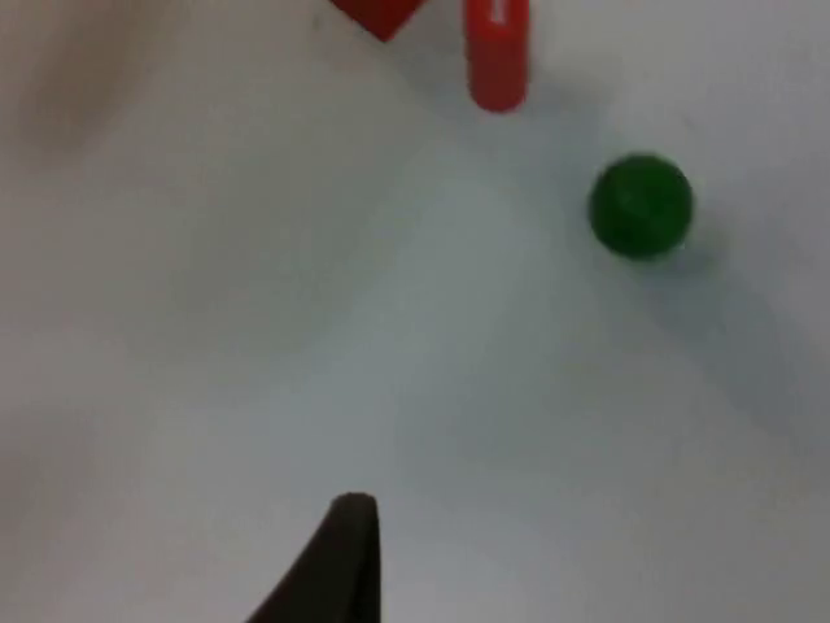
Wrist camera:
To fit around the green ball, the fingers should spread 41 mm.
The range from the camera to the green ball is 329 mm.
